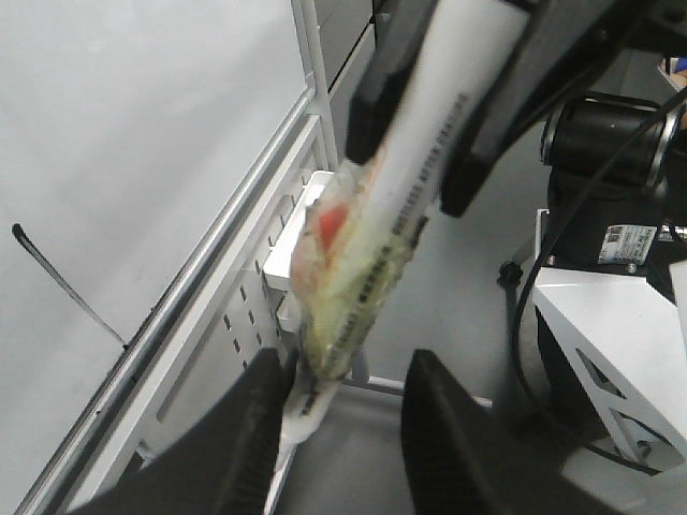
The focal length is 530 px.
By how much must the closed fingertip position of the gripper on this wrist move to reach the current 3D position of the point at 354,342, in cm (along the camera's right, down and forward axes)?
(0.3, -1.0, 0.0)

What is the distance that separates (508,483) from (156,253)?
0.379 meters

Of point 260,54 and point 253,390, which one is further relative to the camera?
point 260,54

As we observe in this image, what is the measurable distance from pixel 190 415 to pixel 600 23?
107 mm

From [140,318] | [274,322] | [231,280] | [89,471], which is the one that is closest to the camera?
[89,471]

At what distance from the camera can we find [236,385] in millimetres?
102

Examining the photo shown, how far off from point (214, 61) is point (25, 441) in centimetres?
31.8

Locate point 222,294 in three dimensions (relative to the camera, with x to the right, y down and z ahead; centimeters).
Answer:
(-11.8, 5.7, 51.4)

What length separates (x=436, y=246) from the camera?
162.6 centimetres

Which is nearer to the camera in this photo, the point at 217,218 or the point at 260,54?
the point at 217,218

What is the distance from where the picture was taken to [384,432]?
1.231 meters

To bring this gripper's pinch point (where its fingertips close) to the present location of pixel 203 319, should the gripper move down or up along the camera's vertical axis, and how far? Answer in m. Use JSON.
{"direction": "down", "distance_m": 0.043}

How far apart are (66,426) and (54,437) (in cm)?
1.0

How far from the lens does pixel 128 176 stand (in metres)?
0.373

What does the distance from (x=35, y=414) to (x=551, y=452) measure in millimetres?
333

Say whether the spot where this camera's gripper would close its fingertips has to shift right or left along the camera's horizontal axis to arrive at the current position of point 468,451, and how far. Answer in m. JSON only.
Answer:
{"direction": "right", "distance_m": 0.019}

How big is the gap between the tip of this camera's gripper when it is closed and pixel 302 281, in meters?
0.025

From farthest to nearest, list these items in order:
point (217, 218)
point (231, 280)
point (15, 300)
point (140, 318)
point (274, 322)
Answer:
1. point (274, 322)
2. point (231, 280)
3. point (217, 218)
4. point (140, 318)
5. point (15, 300)

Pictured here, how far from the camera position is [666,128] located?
401 millimetres

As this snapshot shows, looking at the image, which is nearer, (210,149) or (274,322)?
(210,149)

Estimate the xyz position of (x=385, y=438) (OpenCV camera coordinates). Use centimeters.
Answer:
(9.6, 46.5, 122.2)

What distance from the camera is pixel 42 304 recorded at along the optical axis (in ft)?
1.033

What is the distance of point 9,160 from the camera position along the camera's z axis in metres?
0.284

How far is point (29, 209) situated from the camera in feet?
0.984

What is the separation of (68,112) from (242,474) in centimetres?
30.0

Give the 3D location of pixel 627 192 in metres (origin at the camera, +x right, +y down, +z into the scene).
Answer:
(0.235, -0.036, 0.443)

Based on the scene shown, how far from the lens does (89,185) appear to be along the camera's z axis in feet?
1.117
